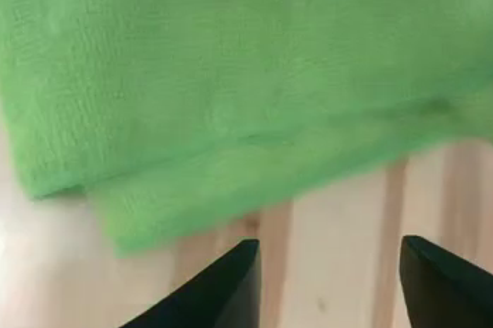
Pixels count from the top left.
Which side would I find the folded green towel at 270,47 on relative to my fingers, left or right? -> left
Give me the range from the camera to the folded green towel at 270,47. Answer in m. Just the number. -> 0.153
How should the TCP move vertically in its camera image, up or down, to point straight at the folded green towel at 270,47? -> up
